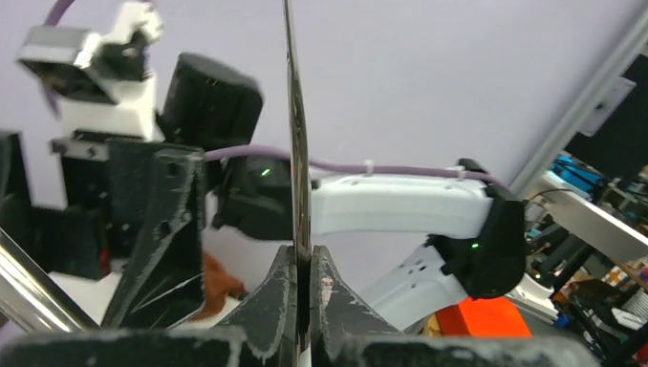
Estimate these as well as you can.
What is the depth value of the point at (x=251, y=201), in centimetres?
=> 32.4 centimetres
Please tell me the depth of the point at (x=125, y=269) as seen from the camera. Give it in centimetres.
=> 21.0 centimetres
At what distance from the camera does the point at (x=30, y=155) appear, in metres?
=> 0.736 metres
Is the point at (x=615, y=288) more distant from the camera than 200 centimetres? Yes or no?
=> yes
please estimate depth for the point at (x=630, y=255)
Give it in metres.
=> 0.883 metres
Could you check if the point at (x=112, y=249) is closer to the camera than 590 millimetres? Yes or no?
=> yes
